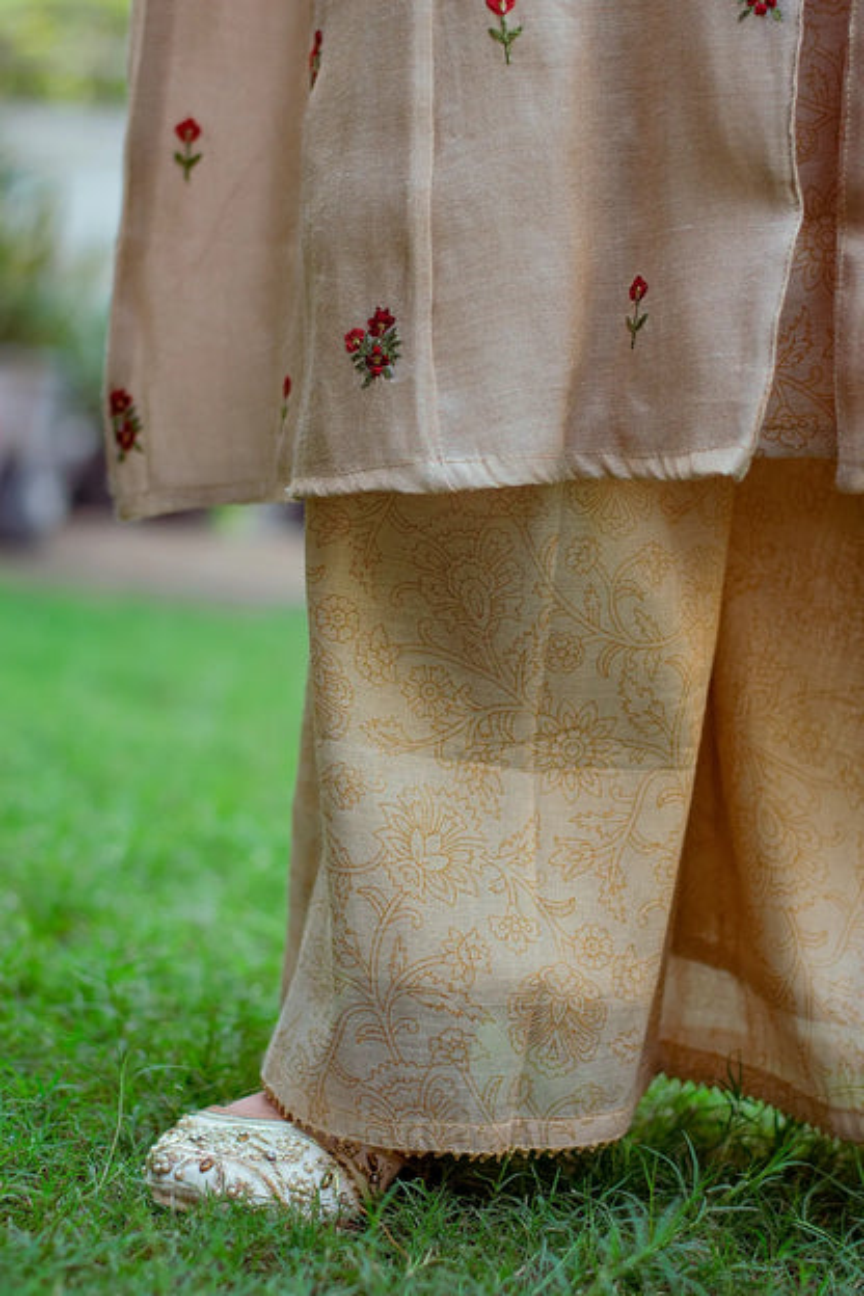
Operator: Let me know the depth of the white flat shoe near 248,1166.
Robot: It's roughly 109.0 cm from the lens.
Operator: What's the camera's distance to the pant leg near 495,811?
Robot: 109.0 cm.
